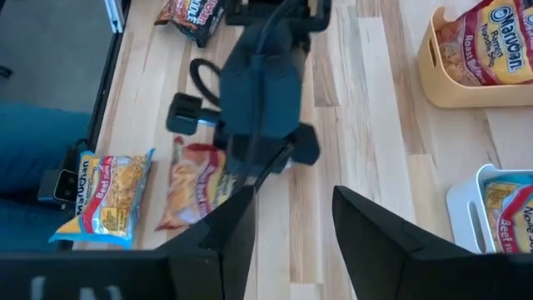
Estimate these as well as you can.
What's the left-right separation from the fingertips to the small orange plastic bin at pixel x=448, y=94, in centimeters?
Looks like 24.0 cm right.
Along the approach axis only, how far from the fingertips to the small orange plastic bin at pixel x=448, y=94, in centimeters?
28.4 cm more.
